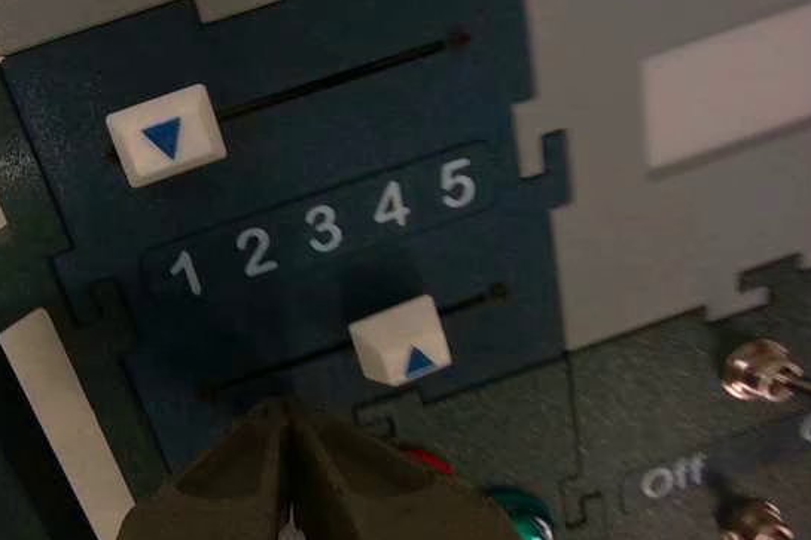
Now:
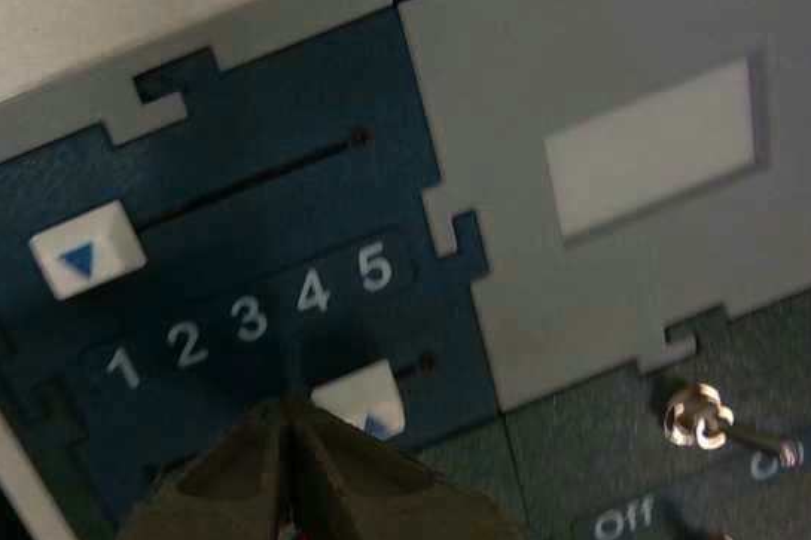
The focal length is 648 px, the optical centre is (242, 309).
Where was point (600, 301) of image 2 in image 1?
[678, 240]
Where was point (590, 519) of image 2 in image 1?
[640, 473]
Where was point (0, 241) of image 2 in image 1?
[72, 119]
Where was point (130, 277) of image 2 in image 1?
[205, 171]
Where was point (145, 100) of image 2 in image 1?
out of view
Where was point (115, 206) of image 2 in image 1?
[199, 89]
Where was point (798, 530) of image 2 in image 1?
out of view
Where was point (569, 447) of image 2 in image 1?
[629, 394]
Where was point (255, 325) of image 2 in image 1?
[329, 236]
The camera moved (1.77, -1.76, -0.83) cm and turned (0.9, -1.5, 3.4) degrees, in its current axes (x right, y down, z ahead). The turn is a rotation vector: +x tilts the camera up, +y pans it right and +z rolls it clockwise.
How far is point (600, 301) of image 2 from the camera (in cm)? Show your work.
In image 1: (678, 240)
Lens distortion: small
Corrected for the turn = (678, 240) rotated by (-0.9, 1.5, -3.4) degrees = (698, 222)
Disparity in x = 698 - 600 = 98 px
Pixels from centre = 698 - 242 = 456 px
Depth = (focal length * move right - pixels from centre * move ahead) / disparity = (648 * 1.77 - 456 * (-0.83)) / 98 = (1146.96 - (-378.48)) / 98 = 1525.44 / 98 = 15.6 cm
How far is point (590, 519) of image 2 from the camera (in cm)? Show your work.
In image 1: (640, 473)
Lens distortion: small
Corrected for the turn = (640, 473) rotated by (-0.9, 1.5, -3.4) degrees = (675, 462)
Disparity in x = 675 - 590 = 85 px
Pixels from centre = 675 - 242 = 433 px
Depth = (focal length * move right - pixels from centre * move ahead) / disparity = (648 * 1.77 - 433 * (-0.83)) / 85 = (1146.96 - (-359.39)) / 85 = 1506.35 / 85 = 17.7 cm
